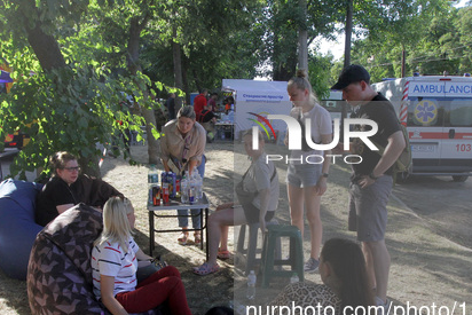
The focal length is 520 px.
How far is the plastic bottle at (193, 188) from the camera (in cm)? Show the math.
Opposite edges: (194, 169), (195, 202)
Real span ≈ 35.7 cm
Apparent span = √((195 - 194)² + (202 - 169)²) = 33 px
Distance from the camera = focal length × real span / apparent span = 520 × 35.7 / 33 = 562.5 cm
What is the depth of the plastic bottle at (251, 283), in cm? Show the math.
Opposite edges: (252, 270), (250, 300)
Real span ≈ 24.1 cm
Apparent span = √((252 - 250)² + (300 - 270)²) = 30 px
Distance from the camera = focal length × real span / apparent span = 520 × 24.1 / 30 = 417.7 cm
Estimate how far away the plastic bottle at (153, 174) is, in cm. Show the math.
Opposite edges: (154, 165), (152, 184)
Real span ≈ 21.5 cm
Apparent span = √((154 - 152)² + (184 - 165)²) = 19 px
Distance from the camera = focal length × real span / apparent span = 520 × 21.5 / 19 = 588.4 cm
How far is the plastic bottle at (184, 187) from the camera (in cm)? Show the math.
Opposite edges: (184, 174), (184, 203)
Real span ≈ 31.5 cm
Apparent span = 203 - 174 = 29 px
Distance from the camera = focal length × real span / apparent span = 520 × 31.5 / 29 = 564.8 cm
